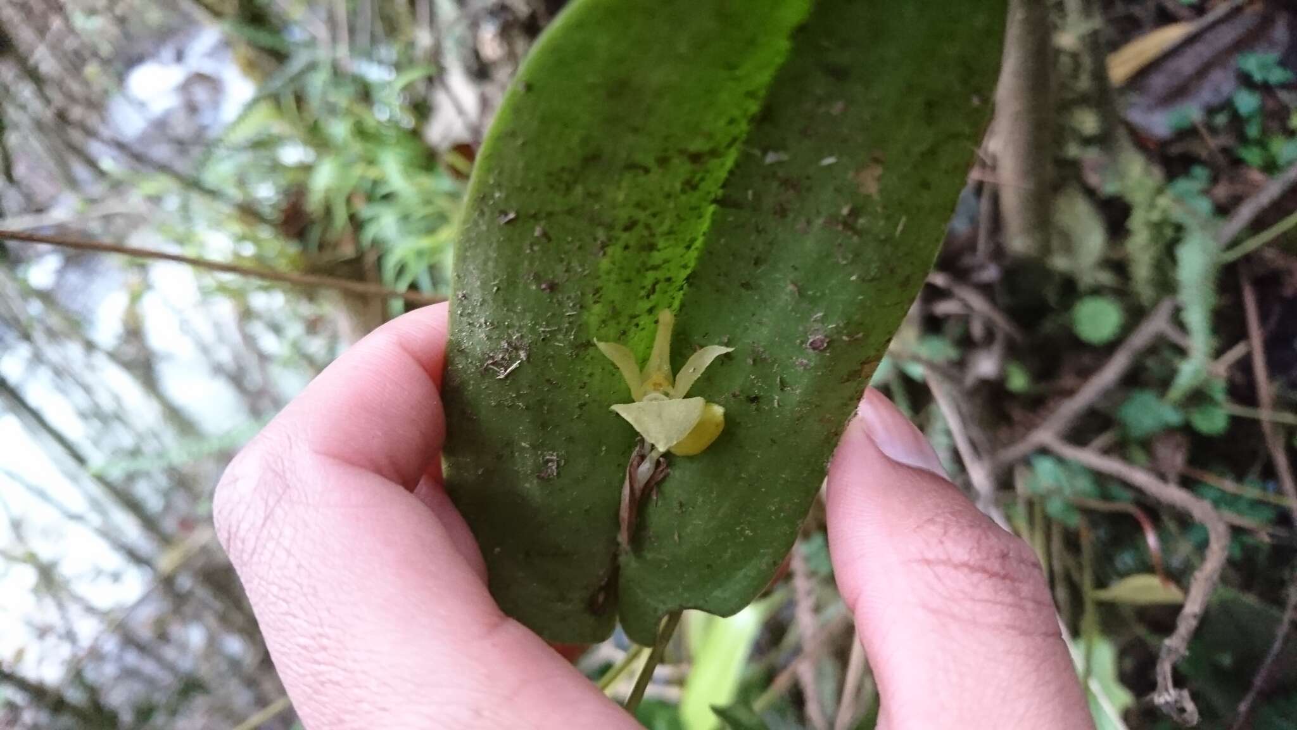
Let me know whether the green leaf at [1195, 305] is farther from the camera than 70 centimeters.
No.

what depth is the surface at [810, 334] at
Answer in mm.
181 millimeters.

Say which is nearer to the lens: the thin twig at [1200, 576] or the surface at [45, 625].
The thin twig at [1200, 576].

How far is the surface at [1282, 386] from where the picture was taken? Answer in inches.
15.3 inches.

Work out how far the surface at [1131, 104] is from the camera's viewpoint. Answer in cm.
41.5 centimeters.

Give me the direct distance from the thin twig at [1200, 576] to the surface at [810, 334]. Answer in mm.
158 millimeters.

